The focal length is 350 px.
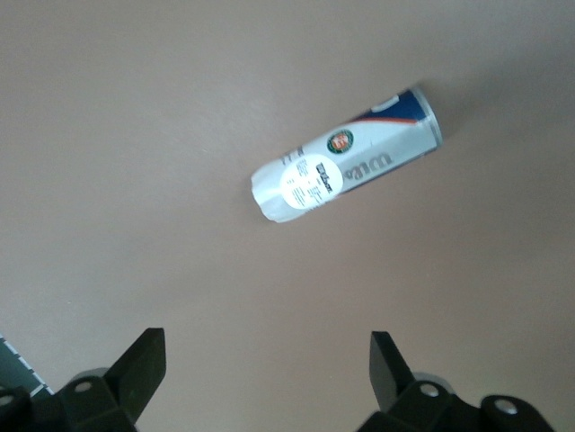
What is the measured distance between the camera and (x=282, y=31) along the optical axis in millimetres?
402

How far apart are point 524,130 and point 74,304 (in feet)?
2.33

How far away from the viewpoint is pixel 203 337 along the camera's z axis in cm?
57.5

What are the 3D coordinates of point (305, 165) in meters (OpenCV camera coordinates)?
(0.017, -0.060, 0.385)

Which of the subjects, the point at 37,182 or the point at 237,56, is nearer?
the point at 237,56

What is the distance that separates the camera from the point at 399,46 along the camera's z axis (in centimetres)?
39.2

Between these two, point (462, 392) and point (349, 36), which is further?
point (462, 392)

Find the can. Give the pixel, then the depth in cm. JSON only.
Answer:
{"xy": [346, 168], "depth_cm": 37.7}

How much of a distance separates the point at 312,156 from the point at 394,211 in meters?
0.15

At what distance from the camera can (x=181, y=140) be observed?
18.21 inches

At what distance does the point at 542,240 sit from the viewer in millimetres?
450

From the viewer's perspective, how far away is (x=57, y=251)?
550 mm

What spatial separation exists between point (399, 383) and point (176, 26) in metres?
0.45

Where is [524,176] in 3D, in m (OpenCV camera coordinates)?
(0.288, -0.053, 0.425)

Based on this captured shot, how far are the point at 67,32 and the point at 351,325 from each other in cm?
55.1

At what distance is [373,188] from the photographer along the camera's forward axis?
0.45m

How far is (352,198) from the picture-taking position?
0.46 meters

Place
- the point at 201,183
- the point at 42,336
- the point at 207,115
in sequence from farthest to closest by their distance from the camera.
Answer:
the point at 42,336, the point at 201,183, the point at 207,115
